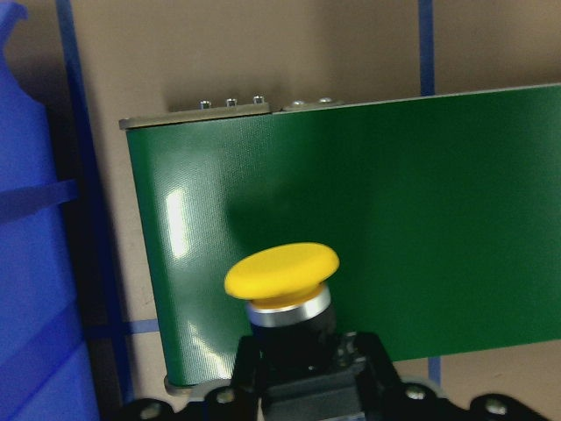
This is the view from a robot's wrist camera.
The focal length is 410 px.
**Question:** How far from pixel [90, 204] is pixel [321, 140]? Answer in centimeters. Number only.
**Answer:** 17.4

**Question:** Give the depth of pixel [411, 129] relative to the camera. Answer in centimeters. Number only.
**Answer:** 22.0

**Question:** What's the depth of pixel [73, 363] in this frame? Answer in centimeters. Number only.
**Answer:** 27.7

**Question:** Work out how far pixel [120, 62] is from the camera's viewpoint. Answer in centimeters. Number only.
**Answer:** 27.2

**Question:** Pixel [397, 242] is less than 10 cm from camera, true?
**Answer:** No.

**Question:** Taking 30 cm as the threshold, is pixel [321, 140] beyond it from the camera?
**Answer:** No.

